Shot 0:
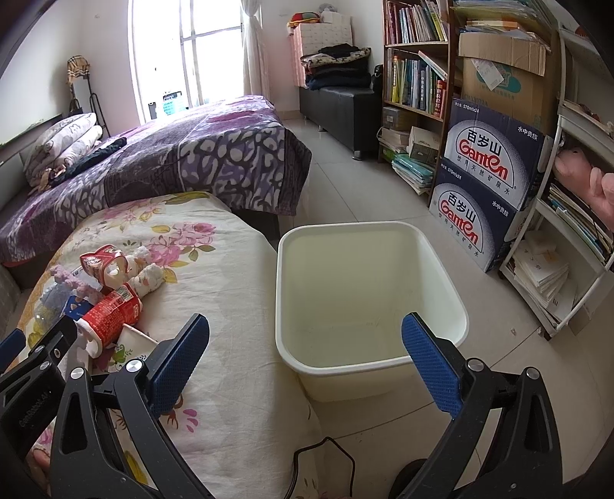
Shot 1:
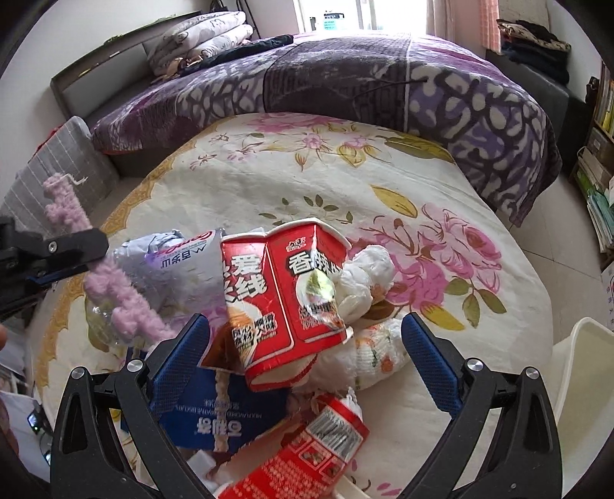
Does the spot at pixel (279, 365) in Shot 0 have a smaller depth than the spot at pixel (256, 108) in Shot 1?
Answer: yes
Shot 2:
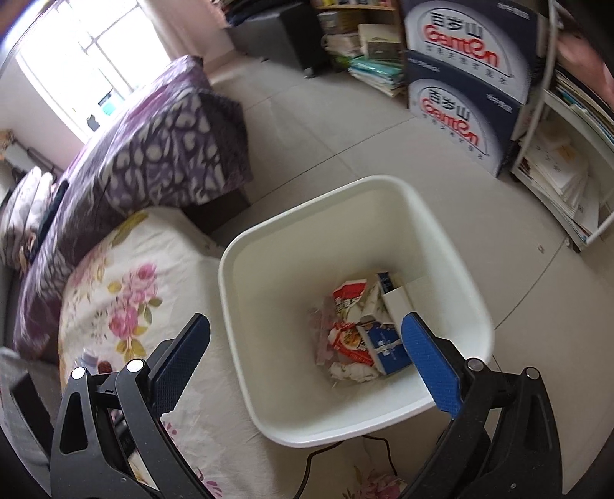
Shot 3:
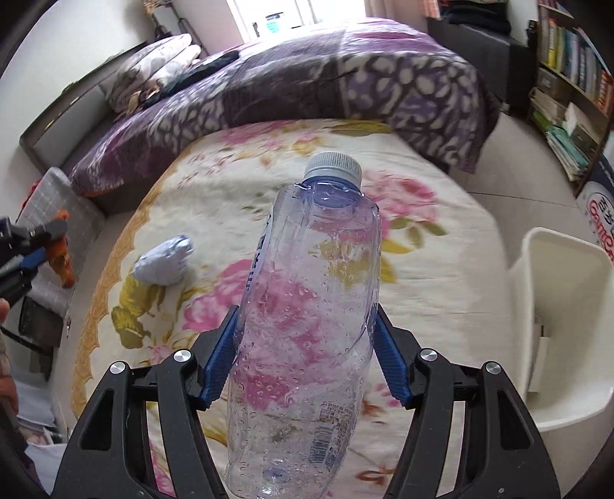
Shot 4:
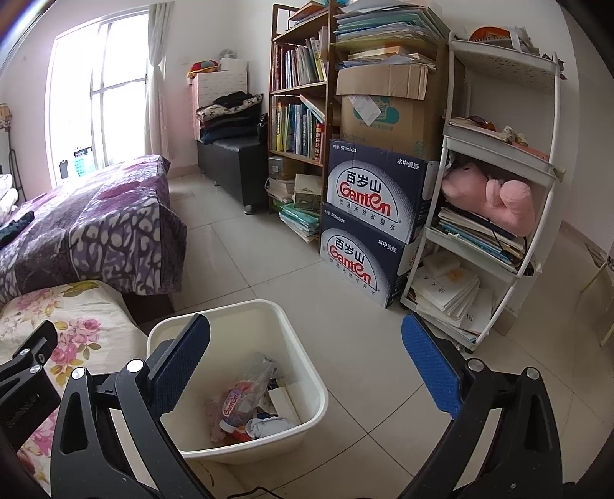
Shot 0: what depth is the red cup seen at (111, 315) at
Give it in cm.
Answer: 18.1
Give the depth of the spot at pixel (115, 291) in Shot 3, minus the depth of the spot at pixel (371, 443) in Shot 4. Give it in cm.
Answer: -7.5
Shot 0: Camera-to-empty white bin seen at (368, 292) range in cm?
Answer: 43.7
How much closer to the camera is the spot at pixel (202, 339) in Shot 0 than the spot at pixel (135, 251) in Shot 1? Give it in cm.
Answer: 7.2
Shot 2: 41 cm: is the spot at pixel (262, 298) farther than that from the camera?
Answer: no
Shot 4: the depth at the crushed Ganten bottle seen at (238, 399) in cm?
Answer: 34.9
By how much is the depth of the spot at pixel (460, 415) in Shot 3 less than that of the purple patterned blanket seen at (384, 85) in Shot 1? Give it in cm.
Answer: 16.5
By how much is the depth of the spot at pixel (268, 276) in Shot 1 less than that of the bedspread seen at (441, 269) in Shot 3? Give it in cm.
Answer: 7.8
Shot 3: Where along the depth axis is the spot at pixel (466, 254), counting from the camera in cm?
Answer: 19.2
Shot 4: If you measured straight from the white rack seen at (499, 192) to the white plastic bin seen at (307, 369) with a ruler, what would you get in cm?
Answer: 53.1
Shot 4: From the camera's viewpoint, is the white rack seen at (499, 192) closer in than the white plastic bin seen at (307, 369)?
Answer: no
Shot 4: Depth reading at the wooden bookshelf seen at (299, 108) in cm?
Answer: 90.0
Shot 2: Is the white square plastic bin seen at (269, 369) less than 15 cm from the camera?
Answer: no
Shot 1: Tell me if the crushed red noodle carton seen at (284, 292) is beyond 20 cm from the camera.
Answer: no
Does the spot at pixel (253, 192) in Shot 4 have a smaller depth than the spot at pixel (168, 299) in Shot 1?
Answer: no
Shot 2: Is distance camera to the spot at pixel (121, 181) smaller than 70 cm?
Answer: yes
